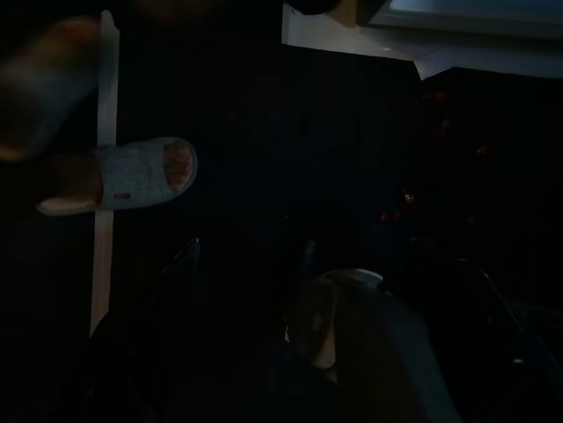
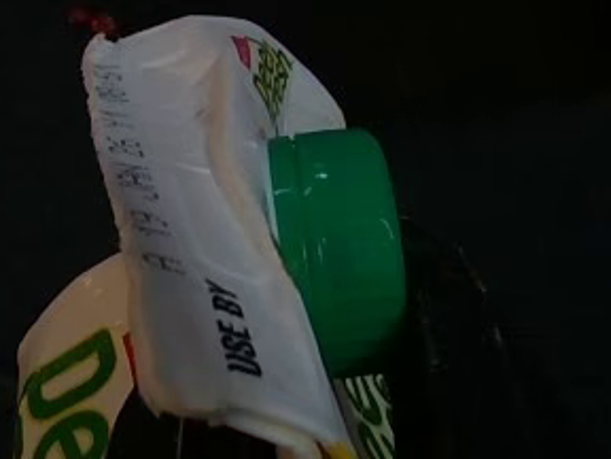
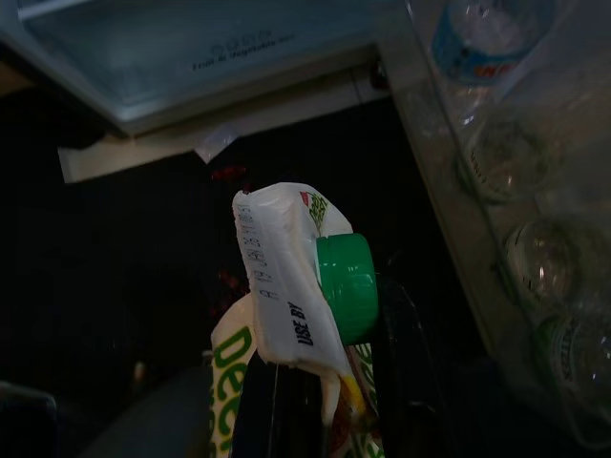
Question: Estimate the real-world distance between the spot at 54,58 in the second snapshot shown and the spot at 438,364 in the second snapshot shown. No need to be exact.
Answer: 62 centimetres

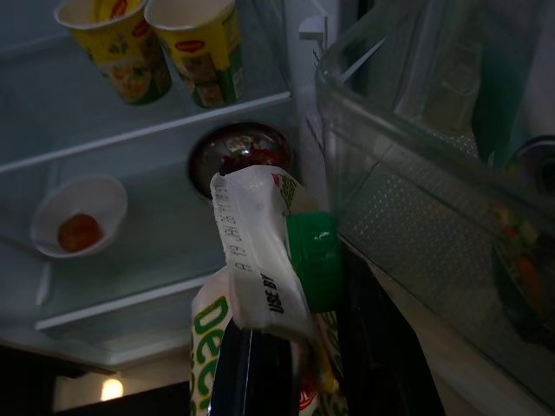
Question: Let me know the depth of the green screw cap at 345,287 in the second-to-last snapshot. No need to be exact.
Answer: 8 centimetres

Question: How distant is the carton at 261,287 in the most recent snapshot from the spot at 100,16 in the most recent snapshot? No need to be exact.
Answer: 42 centimetres

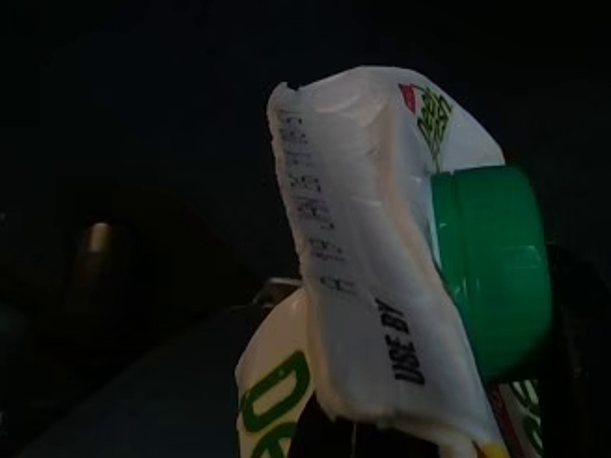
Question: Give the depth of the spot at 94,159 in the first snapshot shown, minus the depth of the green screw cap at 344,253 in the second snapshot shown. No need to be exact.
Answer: 45 centimetres

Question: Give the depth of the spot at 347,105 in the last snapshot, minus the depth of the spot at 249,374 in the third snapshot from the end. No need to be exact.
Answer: 2 centimetres

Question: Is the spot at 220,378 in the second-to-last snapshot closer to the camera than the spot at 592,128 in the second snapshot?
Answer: yep

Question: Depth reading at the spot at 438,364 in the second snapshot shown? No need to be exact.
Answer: 8 centimetres

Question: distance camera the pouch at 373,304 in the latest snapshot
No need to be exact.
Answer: 7 centimetres

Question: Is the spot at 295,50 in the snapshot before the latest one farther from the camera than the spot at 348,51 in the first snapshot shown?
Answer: nope

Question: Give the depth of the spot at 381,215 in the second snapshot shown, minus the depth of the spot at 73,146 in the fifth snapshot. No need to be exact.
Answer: -60 centimetres

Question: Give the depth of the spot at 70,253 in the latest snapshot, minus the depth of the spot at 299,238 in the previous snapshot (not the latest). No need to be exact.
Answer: 61 centimetres

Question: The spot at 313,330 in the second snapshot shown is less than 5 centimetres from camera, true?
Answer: nope

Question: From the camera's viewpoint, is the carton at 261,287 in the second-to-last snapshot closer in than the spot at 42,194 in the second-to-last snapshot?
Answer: yep

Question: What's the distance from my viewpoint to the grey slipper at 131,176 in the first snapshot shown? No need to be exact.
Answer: 54 centimetres

